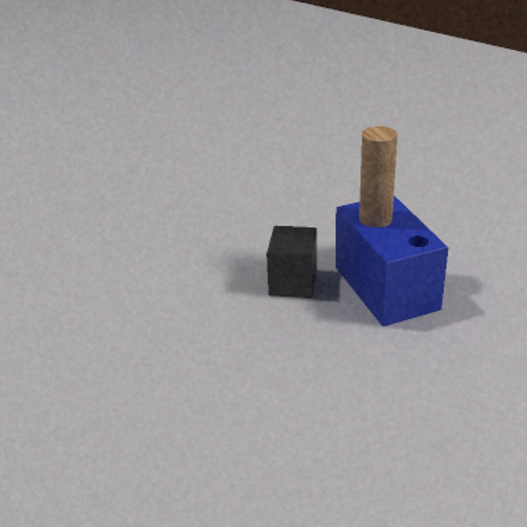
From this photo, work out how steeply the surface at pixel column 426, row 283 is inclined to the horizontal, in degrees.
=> around 90°
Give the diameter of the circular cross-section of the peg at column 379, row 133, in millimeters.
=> around 20 mm
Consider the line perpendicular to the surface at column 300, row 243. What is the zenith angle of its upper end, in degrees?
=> around 0°
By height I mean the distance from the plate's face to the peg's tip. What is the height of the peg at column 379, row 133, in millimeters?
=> around 57 mm
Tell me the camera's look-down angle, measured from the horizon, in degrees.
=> around 35°
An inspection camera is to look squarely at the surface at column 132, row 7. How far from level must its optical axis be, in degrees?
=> around 90°
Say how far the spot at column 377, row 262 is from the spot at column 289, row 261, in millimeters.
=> around 57 mm
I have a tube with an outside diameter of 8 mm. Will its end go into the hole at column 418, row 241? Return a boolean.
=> true
